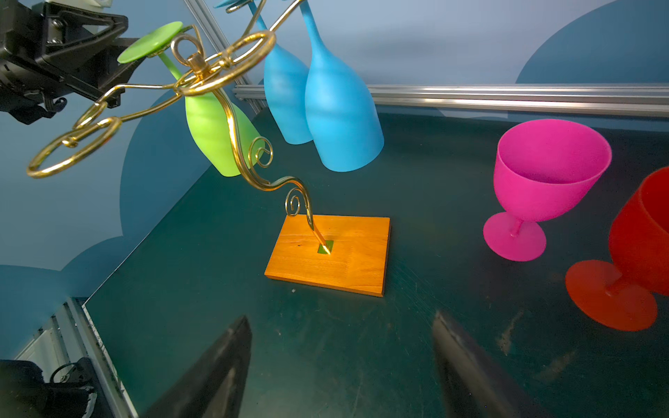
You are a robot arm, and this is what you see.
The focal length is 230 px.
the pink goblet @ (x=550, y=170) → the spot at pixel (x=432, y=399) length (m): 0.28
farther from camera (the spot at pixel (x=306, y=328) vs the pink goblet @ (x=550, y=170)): spot at pixel (x=306, y=328)
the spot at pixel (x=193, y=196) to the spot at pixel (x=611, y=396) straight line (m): 0.84
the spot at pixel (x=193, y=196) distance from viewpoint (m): 0.68
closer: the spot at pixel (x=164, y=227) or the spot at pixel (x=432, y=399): spot at pixel (x=432, y=399)
